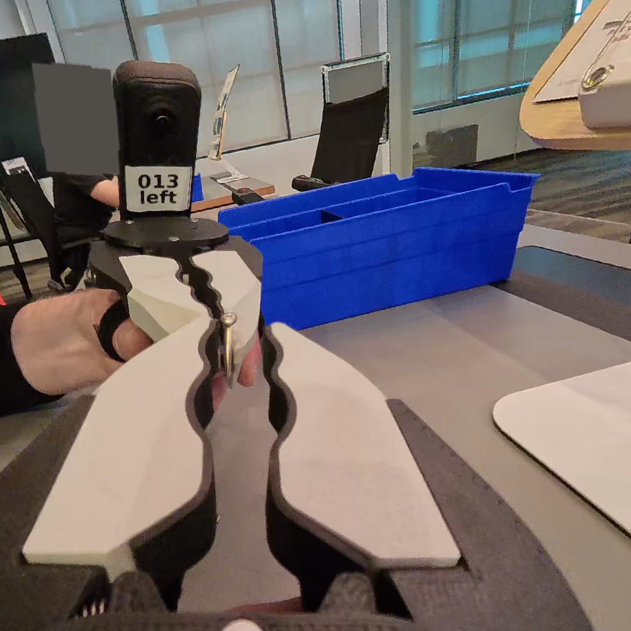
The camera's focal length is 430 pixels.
the point at <201, 478> distance from viewpoint: 7 cm
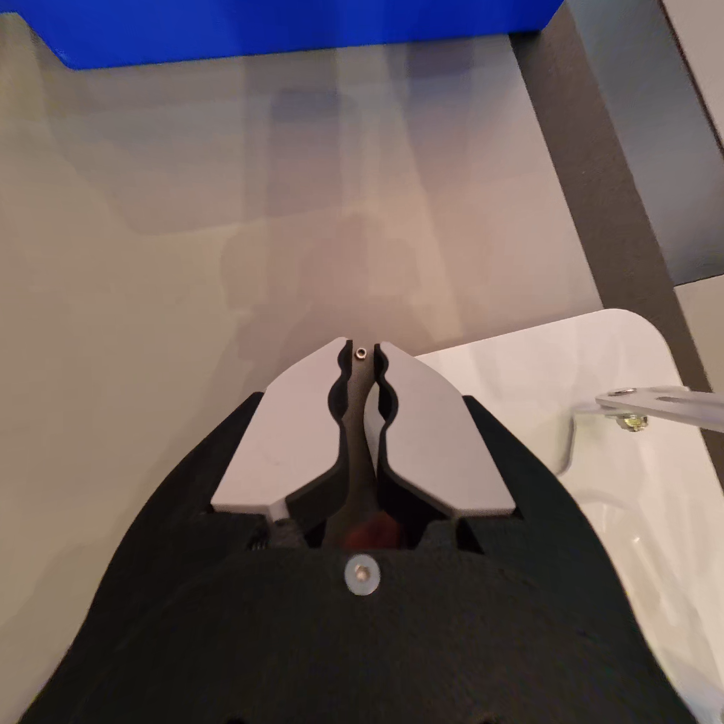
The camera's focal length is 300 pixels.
the point at <162, 429> distance from viewpoint: 13 cm
